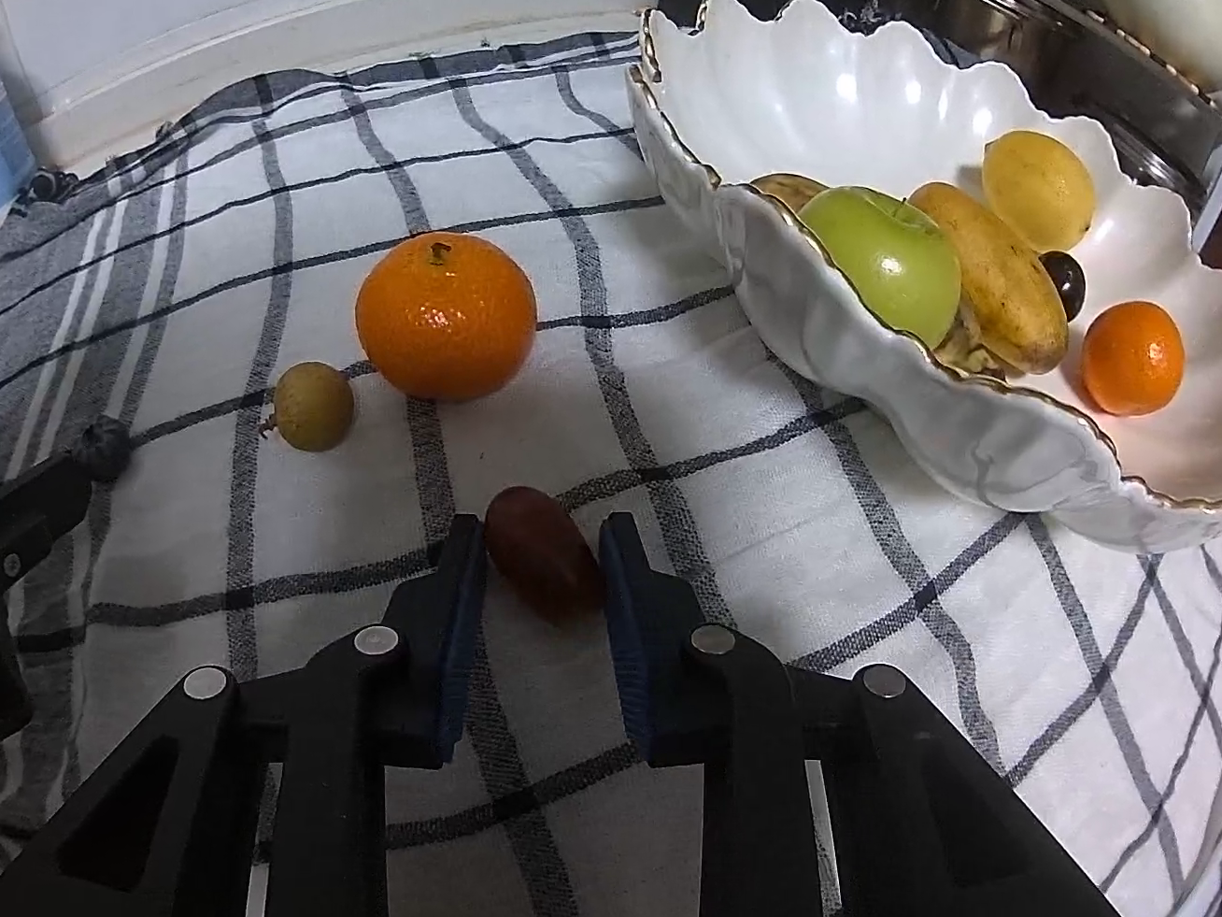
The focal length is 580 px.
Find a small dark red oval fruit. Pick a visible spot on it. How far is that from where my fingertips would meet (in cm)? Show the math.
Where the fingertips would meet: at (545, 538), depth ≈ 12.9 cm
Small dark red oval fruit: at (538, 565), depth ≈ 11.5 cm
Forward = object depth - fingertip depth = 11.5 - 12.9 = -1.4 cm
Right of the fingertips ≈ -0.2 cm
Down from the fingertips ≈ 0.2 cm
Total distance = sqrt(forward^2 + right^2 + down^2) = sqrt((-1.4)^2 + (-0.2)^2 + 0.2^2) = 1.4 cm
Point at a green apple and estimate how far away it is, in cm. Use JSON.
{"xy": [884, 270], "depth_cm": 11.1}
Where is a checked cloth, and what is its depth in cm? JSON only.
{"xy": [720, 579], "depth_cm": 12.3}
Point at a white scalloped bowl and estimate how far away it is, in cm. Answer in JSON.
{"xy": [860, 336], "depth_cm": 9.3}
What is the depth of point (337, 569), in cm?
12.7
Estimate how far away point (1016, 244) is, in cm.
13.7
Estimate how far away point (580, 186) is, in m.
0.227
